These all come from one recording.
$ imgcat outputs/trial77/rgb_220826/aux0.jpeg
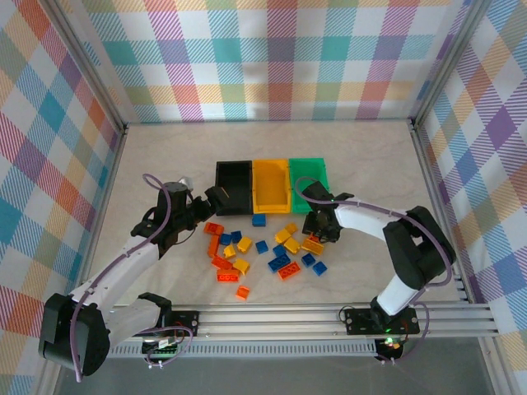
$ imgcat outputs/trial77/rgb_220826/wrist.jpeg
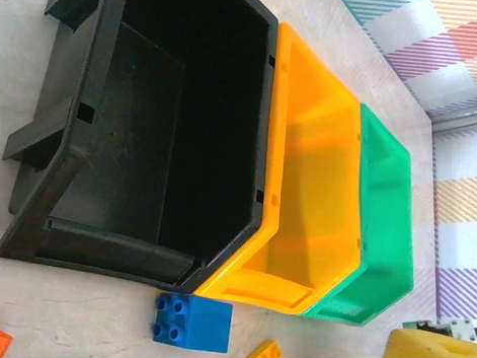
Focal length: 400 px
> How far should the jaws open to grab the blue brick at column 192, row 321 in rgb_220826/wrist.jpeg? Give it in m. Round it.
Somewhere near 0.03 metres.
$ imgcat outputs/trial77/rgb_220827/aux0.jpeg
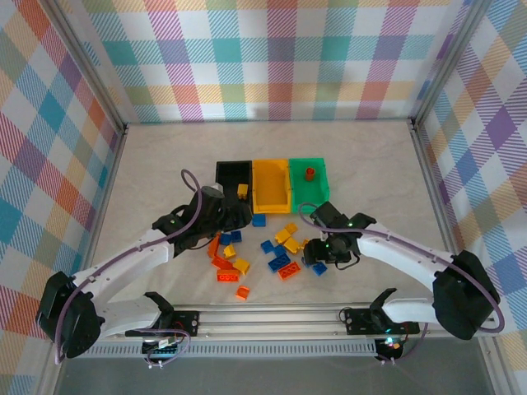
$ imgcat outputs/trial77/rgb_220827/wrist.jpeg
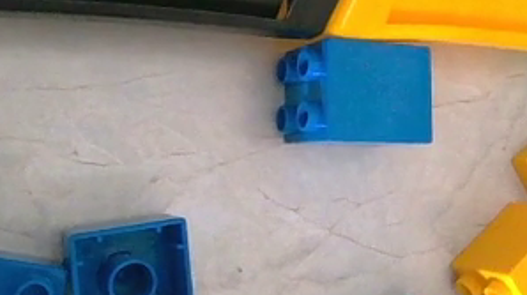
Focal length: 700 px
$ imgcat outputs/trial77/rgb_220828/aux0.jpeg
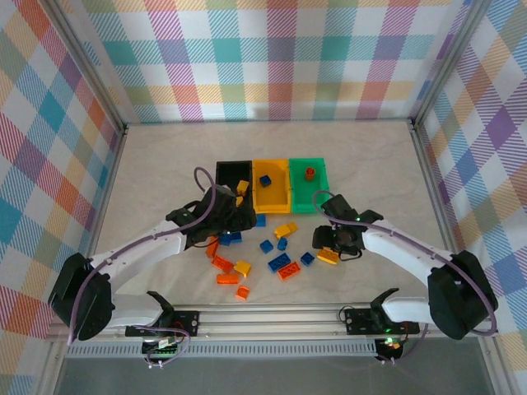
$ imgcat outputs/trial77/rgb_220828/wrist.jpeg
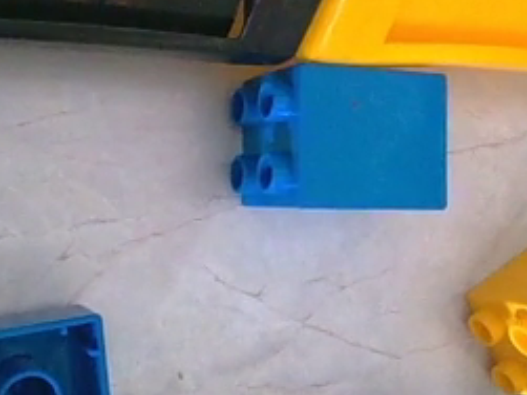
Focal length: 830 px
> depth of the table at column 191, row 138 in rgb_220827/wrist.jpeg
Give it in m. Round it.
0.22 metres or so.
